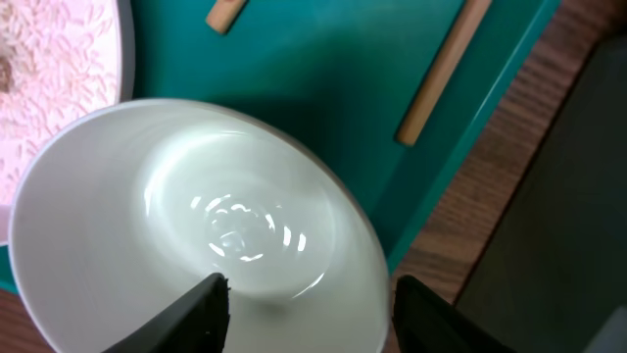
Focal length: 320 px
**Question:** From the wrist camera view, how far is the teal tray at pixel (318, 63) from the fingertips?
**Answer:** About 3.1 in straight-line.

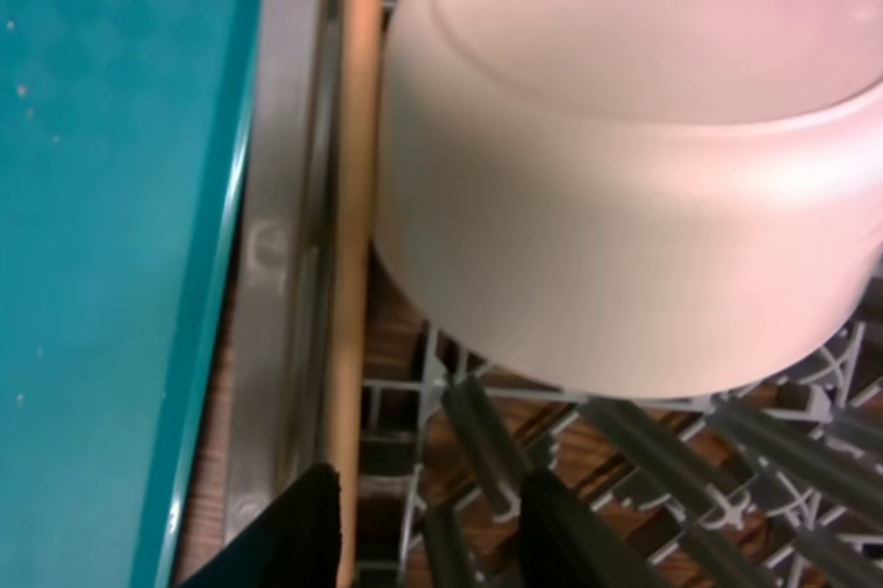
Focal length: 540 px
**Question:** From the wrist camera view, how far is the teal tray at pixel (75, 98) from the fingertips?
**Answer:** About 6.7 in straight-line.

